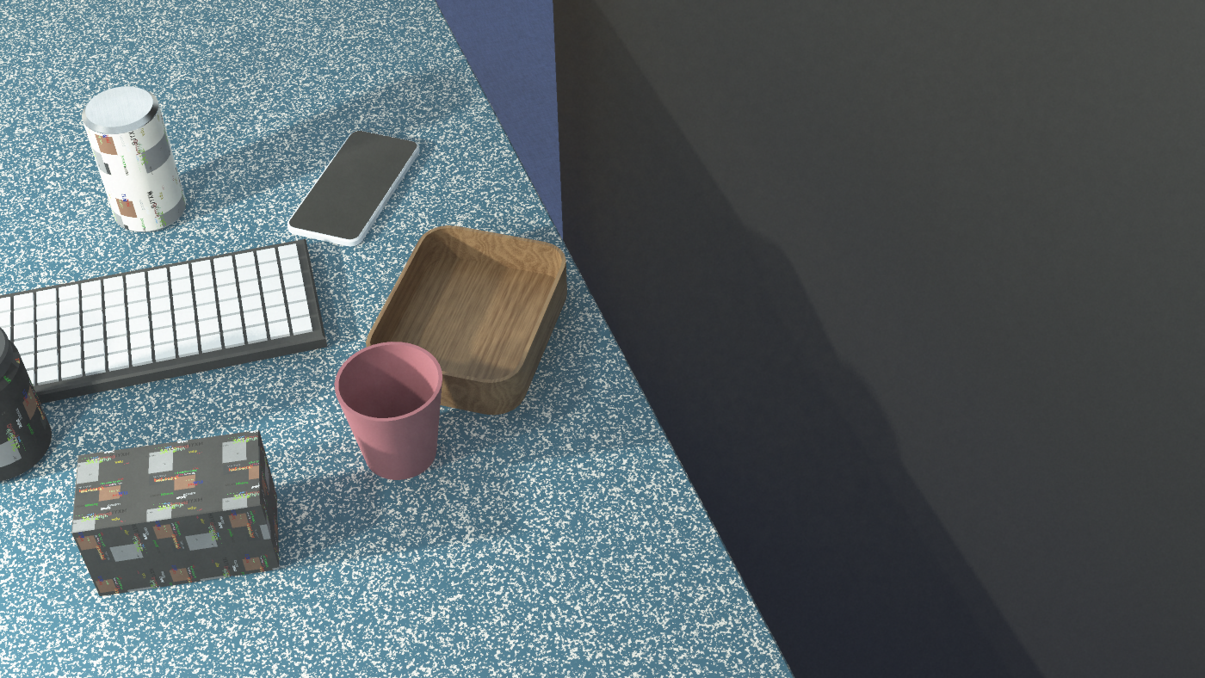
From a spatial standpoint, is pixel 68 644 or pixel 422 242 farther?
pixel 422 242

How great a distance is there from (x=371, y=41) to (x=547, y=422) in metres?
0.568

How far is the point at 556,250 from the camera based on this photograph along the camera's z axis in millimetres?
1305

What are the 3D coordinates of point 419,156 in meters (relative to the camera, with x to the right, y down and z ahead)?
(-0.177, -0.177, 1.457)

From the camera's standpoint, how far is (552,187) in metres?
2.664

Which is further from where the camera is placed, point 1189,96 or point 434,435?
point 434,435

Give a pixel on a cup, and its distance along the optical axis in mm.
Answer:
(392, 394), 1194 mm

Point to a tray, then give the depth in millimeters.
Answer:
[478,312], 1303 millimeters

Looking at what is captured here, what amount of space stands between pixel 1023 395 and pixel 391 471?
1.564 feet

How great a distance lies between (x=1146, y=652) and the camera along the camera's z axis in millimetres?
990

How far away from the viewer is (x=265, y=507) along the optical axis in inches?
42.84

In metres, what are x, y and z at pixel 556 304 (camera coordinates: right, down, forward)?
(-0.039, -0.030, 1.285)

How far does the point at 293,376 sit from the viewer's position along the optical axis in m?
1.258

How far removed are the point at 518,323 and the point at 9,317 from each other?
0.434 metres

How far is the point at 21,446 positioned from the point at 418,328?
33.0 cm

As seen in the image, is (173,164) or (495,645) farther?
(173,164)

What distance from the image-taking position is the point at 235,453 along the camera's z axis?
1097mm

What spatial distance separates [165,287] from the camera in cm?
130.9

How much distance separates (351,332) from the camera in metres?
1.292
